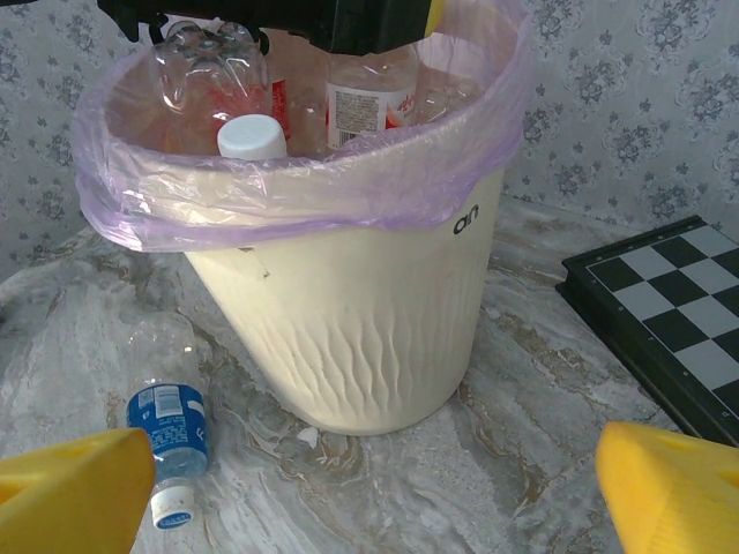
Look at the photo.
Question: Check whether the blue-labelled bottle sits less than 20 centimeters away from the jaw tips.
A) No
B) Yes
Answer: A

